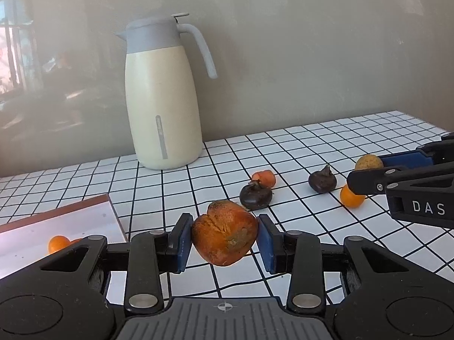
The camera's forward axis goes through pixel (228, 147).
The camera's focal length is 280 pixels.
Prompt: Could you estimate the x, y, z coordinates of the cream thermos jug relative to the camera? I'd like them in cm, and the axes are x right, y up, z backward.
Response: (-10.7, 8.5, -46.0)

